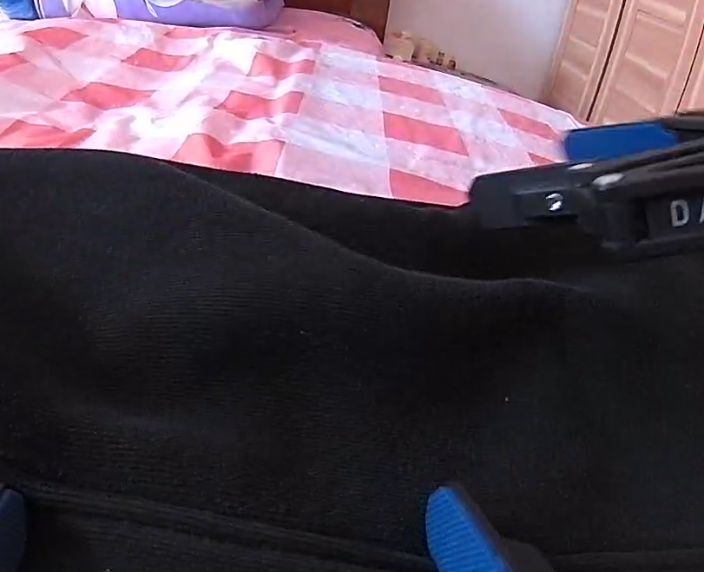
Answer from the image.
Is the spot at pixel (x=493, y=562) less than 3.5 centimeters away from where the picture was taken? no
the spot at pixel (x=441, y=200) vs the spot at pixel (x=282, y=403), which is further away The spot at pixel (x=441, y=200) is farther.
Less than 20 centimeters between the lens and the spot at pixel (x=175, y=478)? yes
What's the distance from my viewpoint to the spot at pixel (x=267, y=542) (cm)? It's about 9.9 centimeters away.
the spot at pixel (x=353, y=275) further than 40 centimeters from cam no
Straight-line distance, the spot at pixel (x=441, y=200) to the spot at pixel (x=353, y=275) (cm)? About 14.4 centimeters, straight-line.
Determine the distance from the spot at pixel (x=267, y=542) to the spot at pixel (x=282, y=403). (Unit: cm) It's about 3.7 centimeters.
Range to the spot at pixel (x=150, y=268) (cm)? Somewhere near 14.4 centimeters.
